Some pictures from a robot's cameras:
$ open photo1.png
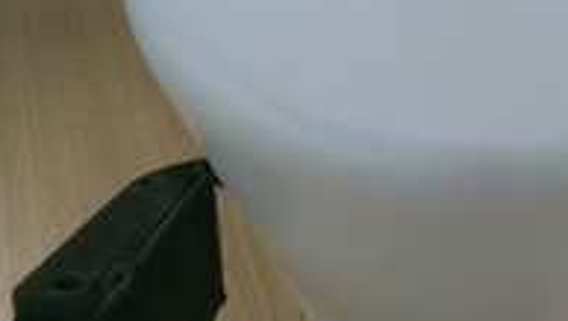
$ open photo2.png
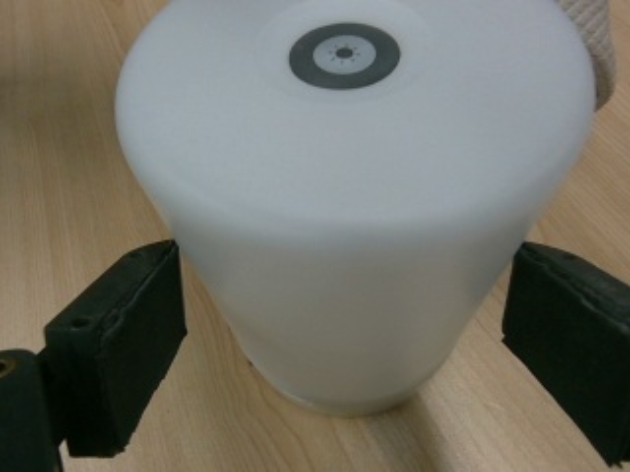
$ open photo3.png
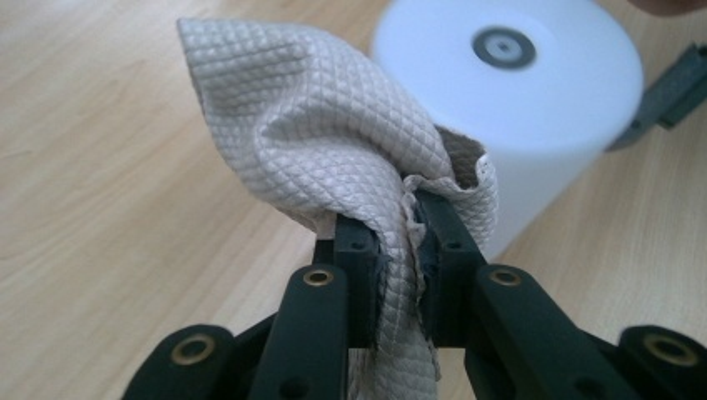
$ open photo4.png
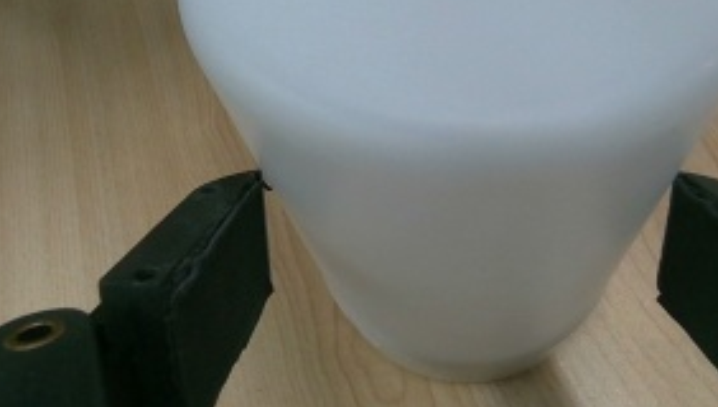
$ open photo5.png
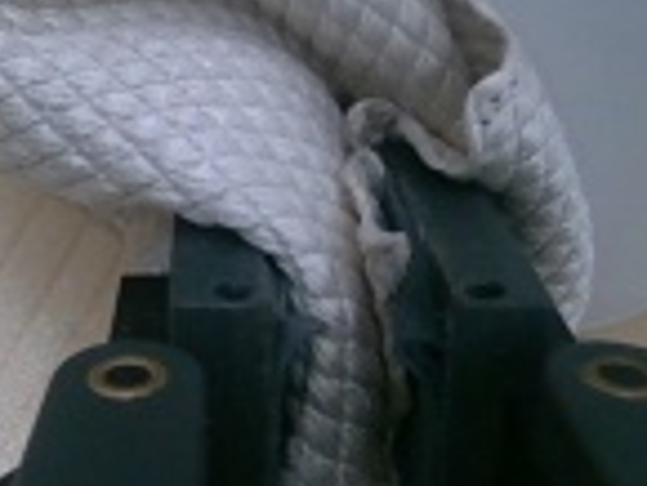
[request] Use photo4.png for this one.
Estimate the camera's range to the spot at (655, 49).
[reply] 2.2 inches
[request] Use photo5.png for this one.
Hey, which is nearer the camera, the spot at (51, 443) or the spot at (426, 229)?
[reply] the spot at (51, 443)
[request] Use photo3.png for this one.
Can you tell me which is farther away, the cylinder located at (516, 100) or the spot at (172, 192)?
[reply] the spot at (172, 192)
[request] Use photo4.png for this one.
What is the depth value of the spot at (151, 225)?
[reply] 8.0 inches
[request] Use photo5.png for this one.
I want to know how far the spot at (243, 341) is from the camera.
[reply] 3.1 inches
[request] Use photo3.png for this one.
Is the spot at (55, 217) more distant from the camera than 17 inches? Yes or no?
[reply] no
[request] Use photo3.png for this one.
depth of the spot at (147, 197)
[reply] 8.7 inches
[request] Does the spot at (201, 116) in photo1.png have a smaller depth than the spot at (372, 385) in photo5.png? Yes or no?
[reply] yes
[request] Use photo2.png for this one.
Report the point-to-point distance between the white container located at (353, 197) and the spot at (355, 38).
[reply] 1.2 inches
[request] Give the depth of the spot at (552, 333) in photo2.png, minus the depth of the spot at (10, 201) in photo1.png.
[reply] -5.4 inches
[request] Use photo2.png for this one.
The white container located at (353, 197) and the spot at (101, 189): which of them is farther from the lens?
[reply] the spot at (101, 189)
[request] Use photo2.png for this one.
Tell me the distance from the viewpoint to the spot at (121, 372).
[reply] 2.7 inches
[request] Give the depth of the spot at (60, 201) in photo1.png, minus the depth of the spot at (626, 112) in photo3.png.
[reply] 4.2 inches
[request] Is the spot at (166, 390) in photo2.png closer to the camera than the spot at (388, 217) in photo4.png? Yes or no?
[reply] no
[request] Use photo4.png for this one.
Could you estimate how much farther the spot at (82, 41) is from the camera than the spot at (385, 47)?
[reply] 7.5 inches
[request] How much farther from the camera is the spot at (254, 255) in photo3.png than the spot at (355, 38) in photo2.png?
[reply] 5.2 inches
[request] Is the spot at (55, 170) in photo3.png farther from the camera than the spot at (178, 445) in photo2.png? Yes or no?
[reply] yes
